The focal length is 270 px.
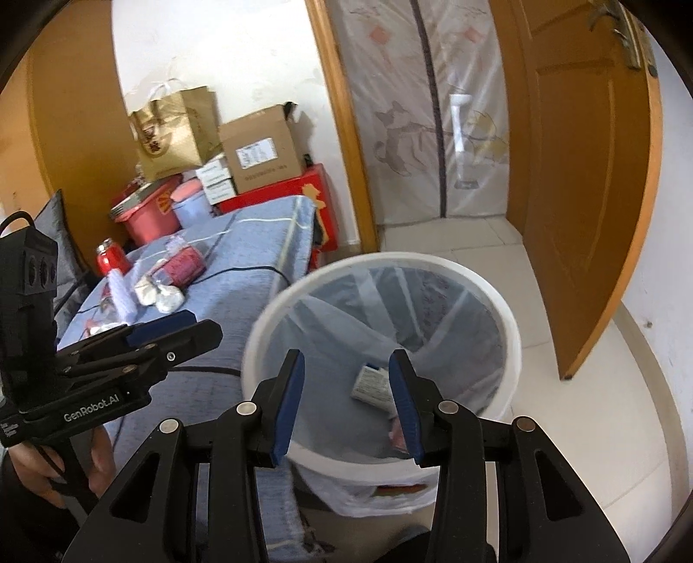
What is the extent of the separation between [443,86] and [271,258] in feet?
3.900

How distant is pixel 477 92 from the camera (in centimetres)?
88.6

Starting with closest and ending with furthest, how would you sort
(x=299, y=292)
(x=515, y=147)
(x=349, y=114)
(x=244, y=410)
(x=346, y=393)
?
(x=244, y=410) < (x=299, y=292) < (x=346, y=393) < (x=349, y=114) < (x=515, y=147)

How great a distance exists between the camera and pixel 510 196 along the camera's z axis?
46.23 inches

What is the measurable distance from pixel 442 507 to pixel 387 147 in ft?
4.393

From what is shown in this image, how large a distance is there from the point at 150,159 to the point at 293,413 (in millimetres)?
1068

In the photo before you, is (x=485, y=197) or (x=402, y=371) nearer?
(x=402, y=371)

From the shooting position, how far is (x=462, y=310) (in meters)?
0.264

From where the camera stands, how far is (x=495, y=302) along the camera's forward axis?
0.214 metres

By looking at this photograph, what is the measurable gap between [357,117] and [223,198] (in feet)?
2.325

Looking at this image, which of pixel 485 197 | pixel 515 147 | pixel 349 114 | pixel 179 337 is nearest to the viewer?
pixel 179 337

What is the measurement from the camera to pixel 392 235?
1.353 m

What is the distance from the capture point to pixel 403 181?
4.134 feet

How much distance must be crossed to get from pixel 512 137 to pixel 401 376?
1414mm

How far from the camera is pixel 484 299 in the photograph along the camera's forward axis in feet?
0.757

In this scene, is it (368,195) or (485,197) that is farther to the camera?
(485,197)

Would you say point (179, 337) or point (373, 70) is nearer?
point (179, 337)

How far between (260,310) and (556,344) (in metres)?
0.868

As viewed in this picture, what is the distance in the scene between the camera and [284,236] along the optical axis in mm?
426

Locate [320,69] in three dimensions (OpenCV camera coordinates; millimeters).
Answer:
(-86, -798, 709)

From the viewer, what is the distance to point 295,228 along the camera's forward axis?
0.456 meters

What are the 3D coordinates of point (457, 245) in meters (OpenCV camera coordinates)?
(0.542, -0.220, 1.193)

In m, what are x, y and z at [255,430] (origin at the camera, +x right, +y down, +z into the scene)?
(-0.028, 0.043, 0.072)
